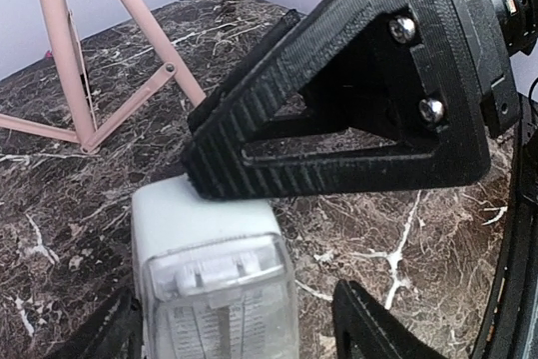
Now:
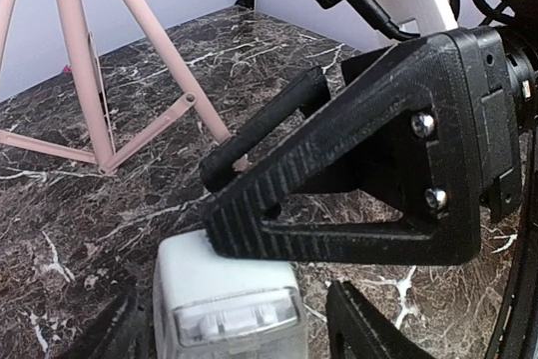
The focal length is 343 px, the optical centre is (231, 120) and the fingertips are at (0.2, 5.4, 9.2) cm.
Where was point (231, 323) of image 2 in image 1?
[210, 273]
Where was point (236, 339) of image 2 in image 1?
[216, 291]
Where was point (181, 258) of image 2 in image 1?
[157, 205]
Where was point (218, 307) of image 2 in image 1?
[195, 256]
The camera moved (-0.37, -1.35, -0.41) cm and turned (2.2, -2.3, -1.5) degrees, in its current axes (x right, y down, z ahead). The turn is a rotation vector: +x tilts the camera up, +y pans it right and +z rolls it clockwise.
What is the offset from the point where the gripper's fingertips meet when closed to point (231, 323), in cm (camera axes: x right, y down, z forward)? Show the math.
Same point in image 1: (210, 273)
Lens distortion: too large to triangulate
Depth by eye ≈ 8.1 cm
Right of the camera ≈ 0.0 cm
Down from the camera ≈ 5.4 cm
From the fingertips = (right, down, depth) - fingertips = (0.0, 5.4, 8.1) - (0.2, 5.4, 9.2) = (-0.2, 0.0, -1.1) cm
Between the fingers? yes
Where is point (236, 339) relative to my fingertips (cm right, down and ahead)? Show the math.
Same point in image 1: (216, 291)
Lens distortion: too large to triangulate
Depth by eye ≈ 8.0 cm
Right of the camera ≈ 0.1 cm
Down from the camera ≈ 5.9 cm
From the fingertips = (right, down, depth) - fingertips = (0.1, 5.9, 8.0) - (0.2, 5.4, 9.2) = (-0.1, 0.5, -1.2) cm
Between the fingers? yes
